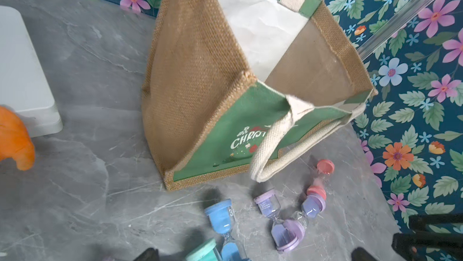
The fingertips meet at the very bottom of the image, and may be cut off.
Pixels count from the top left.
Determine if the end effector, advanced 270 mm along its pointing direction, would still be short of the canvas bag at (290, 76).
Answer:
Yep
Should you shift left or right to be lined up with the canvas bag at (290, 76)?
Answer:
Right, as far as I can tell.
